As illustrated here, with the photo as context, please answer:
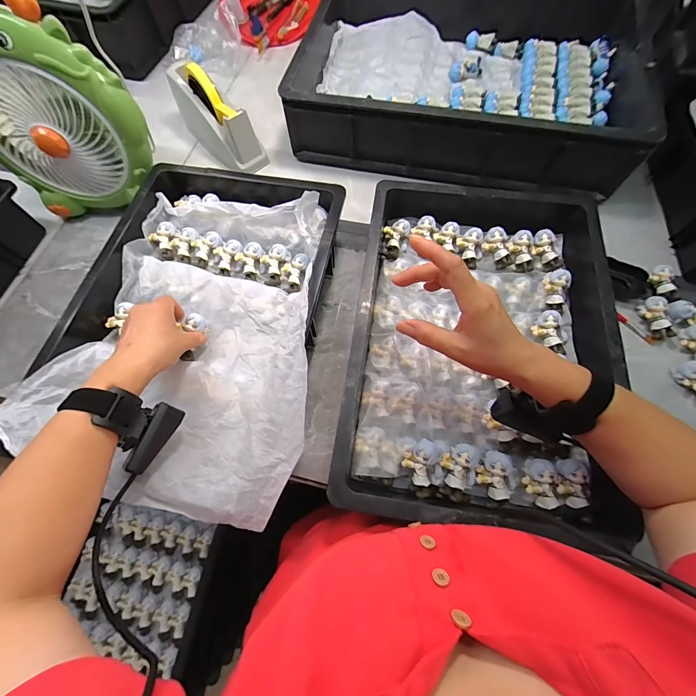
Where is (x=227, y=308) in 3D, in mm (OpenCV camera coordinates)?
(-166, -55, 441)

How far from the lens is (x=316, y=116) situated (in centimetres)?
52.2

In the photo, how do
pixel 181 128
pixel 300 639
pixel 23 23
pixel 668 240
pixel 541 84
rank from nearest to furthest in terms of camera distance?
pixel 300 639
pixel 23 23
pixel 668 240
pixel 541 84
pixel 181 128

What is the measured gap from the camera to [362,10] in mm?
648

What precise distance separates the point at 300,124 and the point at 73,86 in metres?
0.304

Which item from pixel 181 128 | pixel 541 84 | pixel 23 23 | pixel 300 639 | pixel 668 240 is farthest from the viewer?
pixel 181 128

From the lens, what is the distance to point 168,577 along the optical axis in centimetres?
62.0

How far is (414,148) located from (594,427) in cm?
48.9

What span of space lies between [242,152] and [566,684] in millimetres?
717

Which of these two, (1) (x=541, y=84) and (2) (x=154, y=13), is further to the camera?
(2) (x=154, y=13)

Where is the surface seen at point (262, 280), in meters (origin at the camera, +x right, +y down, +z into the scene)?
(-0.128, -0.101, 0.478)

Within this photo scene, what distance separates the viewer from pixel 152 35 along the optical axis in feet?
2.205

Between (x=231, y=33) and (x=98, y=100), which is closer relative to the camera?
(x=98, y=100)

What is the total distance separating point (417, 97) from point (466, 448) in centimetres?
63.1

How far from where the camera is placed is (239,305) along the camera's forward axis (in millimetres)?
434

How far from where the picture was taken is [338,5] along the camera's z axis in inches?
25.10

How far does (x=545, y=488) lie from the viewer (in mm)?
341

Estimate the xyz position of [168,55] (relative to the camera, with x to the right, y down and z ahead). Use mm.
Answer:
(-393, -641, 700)

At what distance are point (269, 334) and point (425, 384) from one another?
0.215 m

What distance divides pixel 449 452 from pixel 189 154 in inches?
27.63

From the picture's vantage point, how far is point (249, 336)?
0.421 meters

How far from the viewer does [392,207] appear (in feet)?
1.582

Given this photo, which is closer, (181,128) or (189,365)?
(189,365)
